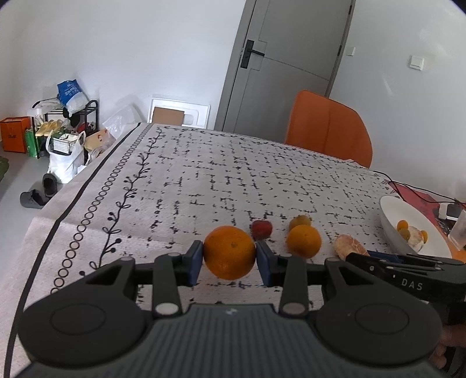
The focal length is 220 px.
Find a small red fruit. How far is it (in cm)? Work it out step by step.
Pixel: (261, 228)
Edge pixels: (251, 231), (272, 227)
Span in pixels = sqrt((272 - 251)^2 + (231 - 227)^2) = 21 px
True span: about 2.4 cm
Distance = focal length * true span / span in pixels = 220 * 2.4 / 21 = 25.1 cm
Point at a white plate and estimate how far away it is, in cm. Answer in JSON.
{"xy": [395, 210], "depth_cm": 35.0}
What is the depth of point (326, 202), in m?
0.339
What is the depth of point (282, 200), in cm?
31.0
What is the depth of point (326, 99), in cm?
79.9
